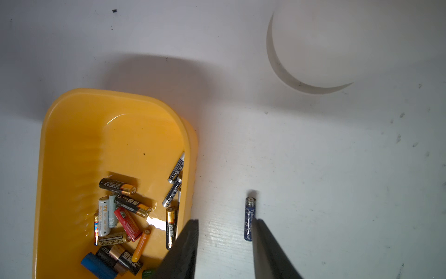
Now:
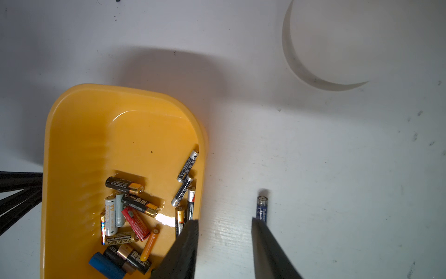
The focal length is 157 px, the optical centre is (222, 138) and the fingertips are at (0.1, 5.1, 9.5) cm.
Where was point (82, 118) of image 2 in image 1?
[77, 121]
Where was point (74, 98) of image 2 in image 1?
[70, 101]
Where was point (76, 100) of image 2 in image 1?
[72, 103]
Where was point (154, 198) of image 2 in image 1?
[145, 199]
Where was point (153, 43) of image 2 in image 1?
[146, 50]
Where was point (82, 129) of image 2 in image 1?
[77, 131]
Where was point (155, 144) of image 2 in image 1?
[148, 146]
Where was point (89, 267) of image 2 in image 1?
[81, 267]
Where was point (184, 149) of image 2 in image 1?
[175, 151]
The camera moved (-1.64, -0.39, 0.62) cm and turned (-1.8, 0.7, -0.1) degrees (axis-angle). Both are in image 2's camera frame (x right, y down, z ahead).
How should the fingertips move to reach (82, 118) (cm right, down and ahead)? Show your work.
Same point in image 1: (77, 121)
Lens distortion: small
With the camera's turn undone = (77, 121) rotated by (1.8, -0.7, 0.1) degrees = (73, 116)
Shift in x = 73 - 82 = -9 px, too small to triangulate
Depth by eye ≈ 17.9 cm
Right of the camera ≈ -16.1 cm
Down from the camera ≈ -2.1 cm
From the fingertips = (right, down, depth) - fingertips = (-16.1, -2.1, 17.9) - (0.1, 5.1, 9.5) = (-16.2, -7.2, 8.4) cm
Between the fingers? no
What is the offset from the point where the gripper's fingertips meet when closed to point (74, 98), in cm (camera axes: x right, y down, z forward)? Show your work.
Same point in image 1: (70, 101)
Lens distortion: small
With the camera's turn undone = (70, 101) rotated by (1.8, -0.7, 0.1) degrees = (65, 95)
Shift in x = 65 - 74 = -9 px, too small to triangulate
Depth by eye ≈ 15.6 cm
Right of the camera ≈ -14.8 cm
Down from the camera ≈ -3.7 cm
From the fingertips = (right, down, depth) - fingertips = (-14.8, -3.7, 15.6) - (0.1, 5.1, 9.5) = (-14.9, -8.8, 6.1) cm
Between the fingers? no
